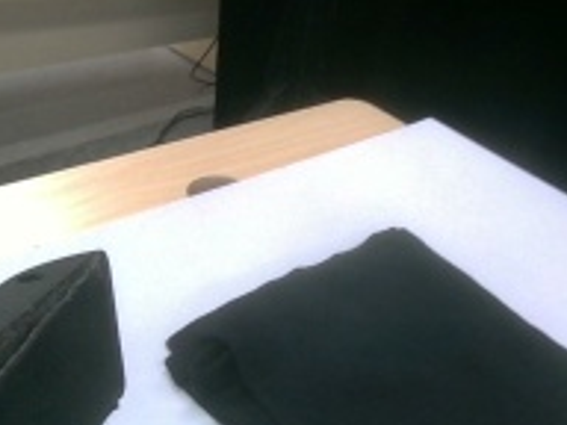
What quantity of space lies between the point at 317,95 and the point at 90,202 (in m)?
1.101

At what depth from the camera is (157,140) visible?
1.814 metres

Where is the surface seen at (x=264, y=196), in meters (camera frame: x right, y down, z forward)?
(-0.013, -0.012, 0.490)

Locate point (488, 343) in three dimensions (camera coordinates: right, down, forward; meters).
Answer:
(0.122, 0.078, 0.366)

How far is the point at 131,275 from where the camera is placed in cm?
40.1

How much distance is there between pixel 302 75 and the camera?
153.2cm

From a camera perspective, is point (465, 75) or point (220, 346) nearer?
point (220, 346)

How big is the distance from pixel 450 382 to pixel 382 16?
1.100 m

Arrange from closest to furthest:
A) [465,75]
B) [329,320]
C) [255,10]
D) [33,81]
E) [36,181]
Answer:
[329,320] → [36,181] → [465,75] → [255,10] → [33,81]

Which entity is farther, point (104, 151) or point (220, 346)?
point (104, 151)

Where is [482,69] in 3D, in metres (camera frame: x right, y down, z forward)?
(0.328, -0.236, 1.028)

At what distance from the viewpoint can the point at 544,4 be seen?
888mm

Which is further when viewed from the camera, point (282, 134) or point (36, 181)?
point (282, 134)

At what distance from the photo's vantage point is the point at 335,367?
13.12 inches

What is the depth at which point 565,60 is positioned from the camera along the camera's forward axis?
34.04 inches

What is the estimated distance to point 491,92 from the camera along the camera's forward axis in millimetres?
1014

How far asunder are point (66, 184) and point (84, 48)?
125.2cm

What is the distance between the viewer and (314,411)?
0.312 metres

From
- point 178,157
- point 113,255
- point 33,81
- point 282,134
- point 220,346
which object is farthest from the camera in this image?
point 33,81

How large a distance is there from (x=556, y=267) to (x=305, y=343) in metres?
0.229

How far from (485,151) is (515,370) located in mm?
291

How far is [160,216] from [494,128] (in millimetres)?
723

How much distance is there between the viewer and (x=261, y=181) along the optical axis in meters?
0.508
